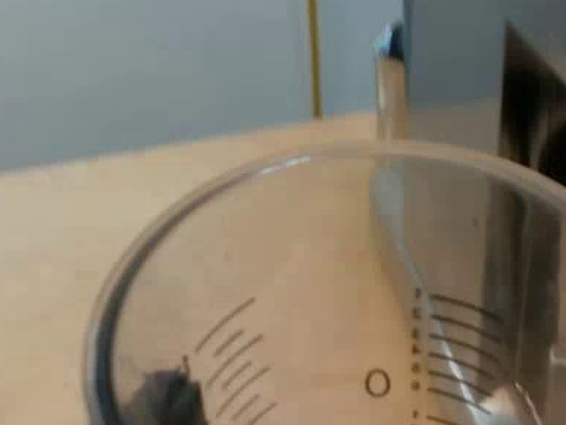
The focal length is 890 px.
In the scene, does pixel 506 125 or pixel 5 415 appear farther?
pixel 5 415

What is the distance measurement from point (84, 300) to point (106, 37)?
0.571m

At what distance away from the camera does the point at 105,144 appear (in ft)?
3.556

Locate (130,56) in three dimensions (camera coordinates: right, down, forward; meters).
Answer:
(-0.172, -0.176, 1.030)

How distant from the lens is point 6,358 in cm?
47.8

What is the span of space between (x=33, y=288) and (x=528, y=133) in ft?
1.089

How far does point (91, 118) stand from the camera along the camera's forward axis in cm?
106.4

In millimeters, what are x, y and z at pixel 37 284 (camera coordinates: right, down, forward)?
(-140, 41, 522)

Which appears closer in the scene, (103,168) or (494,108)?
(494,108)

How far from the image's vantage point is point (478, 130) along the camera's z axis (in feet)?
1.018

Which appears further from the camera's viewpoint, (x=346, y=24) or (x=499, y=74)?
(x=346, y=24)

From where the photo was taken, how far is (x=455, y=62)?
0.320 m

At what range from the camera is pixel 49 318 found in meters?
0.499

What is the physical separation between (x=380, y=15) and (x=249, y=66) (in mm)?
165

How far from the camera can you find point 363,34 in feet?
3.488

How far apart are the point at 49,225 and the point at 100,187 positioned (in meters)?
0.045

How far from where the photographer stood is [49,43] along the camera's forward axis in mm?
1014

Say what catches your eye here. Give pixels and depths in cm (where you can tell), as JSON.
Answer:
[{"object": "pale wooden table", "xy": [11, 274], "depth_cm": 53.1}, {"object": "measuring glass", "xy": [378, 347]}]
